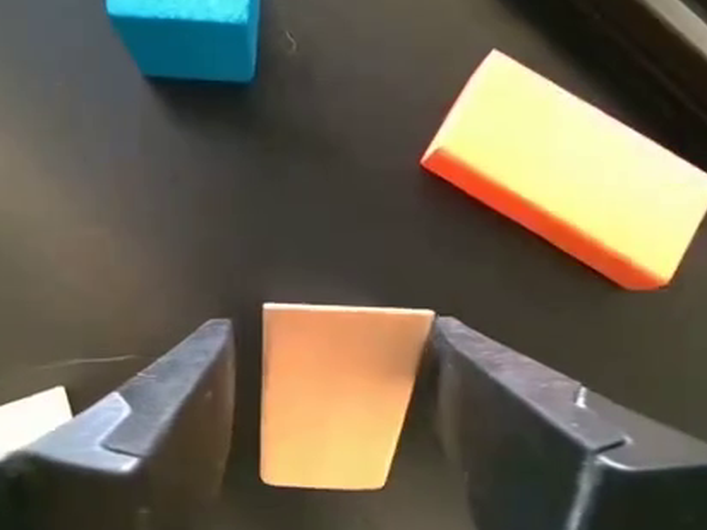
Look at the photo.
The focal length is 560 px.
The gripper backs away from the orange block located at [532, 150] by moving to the left.
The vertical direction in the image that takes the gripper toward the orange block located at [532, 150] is up.
